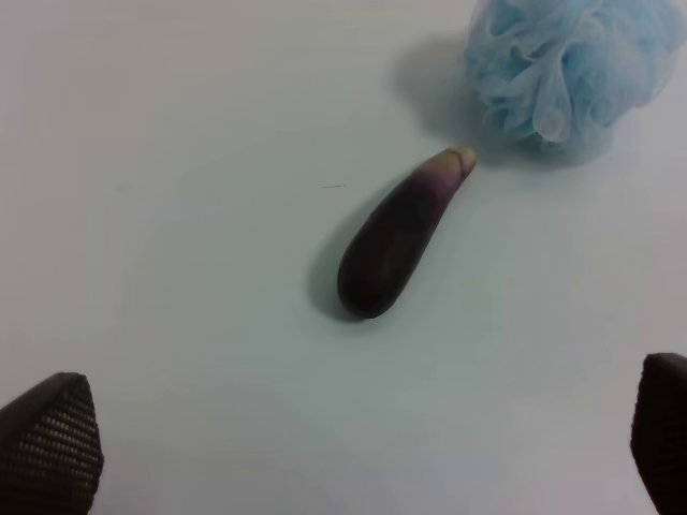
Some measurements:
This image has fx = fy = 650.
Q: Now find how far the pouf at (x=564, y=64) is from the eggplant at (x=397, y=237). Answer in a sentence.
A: distance from the eggplant at (x=397, y=237) to the pouf at (x=564, y=64) is roughly 15.0 centimeters
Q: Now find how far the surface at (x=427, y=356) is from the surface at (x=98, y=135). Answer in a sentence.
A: distance from the surface at (x=98, y=135) to the surface at (x=427, y=356) is roughly 28.4 centimeters
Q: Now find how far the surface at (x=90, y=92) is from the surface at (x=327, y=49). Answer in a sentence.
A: distance from the surface at (x=327, y=49) to the surface at (x=90, y=92) is roughly 18.7 centimeters
